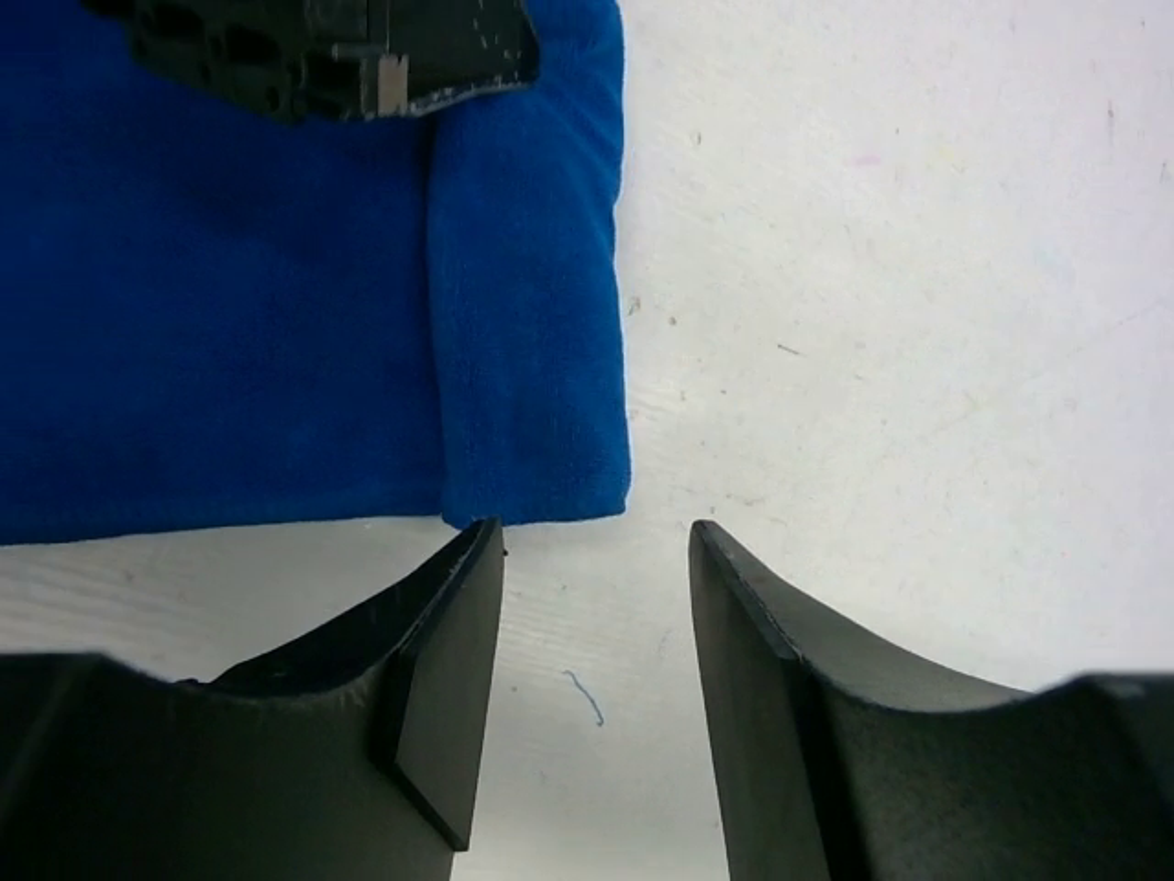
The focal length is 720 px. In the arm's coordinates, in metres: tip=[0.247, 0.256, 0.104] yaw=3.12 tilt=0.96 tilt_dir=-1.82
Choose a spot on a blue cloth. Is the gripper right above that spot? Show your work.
Blue cloth: at (266, 322)
Spot straight below the gripper: (538, 525)
Gap right in the picture ≈ -0.073 m
Gap up in the picture ≈ 0.056 m
Picture right, in the arm's axes = (cos(yaw), sin(yaw)) = (cos(3.12), sin(3.12)) = (-1.000, 0.022)
Picture up, in the arm's axes = (-sin(yaw), cos(yaw)) = (-0.022, -1.000)
Move = gap right × picture right + gap up × picture up = -0.073 × (-1.000, 0.022) + 0.056 × (-0.022, -1.000) = (0.072, -0.058) m
Goal = tip + move = (0.247, 0.256) + (0.072, -0.058) = (0.319, 0.198) m
Distance to move = √(0.072² + (-0.058)²) = 0.092 m
Lined up (within 0.02 m)? 0.092 ≥ 0.02, so no
